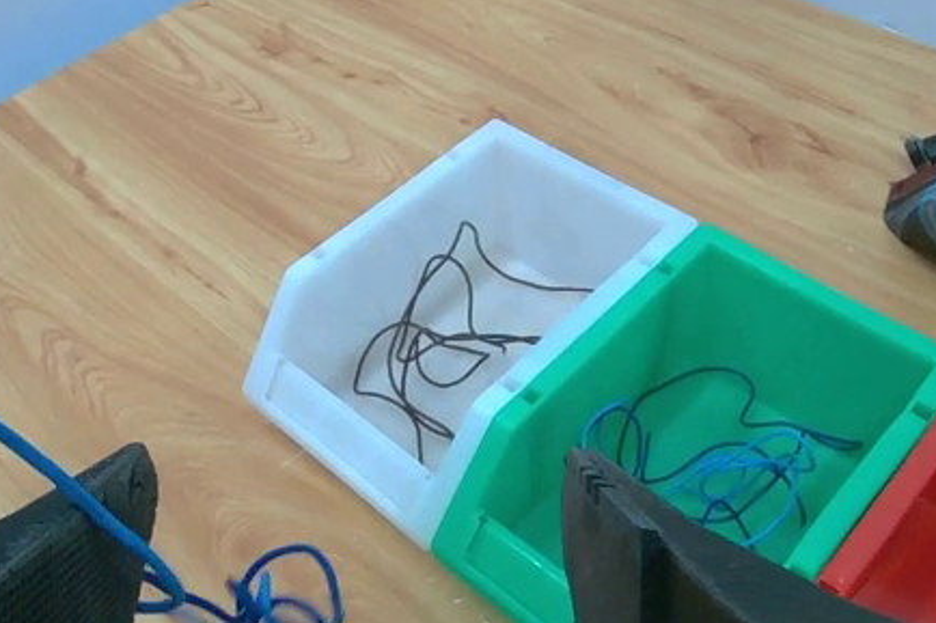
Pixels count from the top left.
**Is the white bin at (574, 231) to the left or right of the gripper in the image?**
Right.

**Suppose the gripper extends 10 centimetres forward. Do the fingertips end up beyond the point level with the white bin at (574, 231)?**
No.

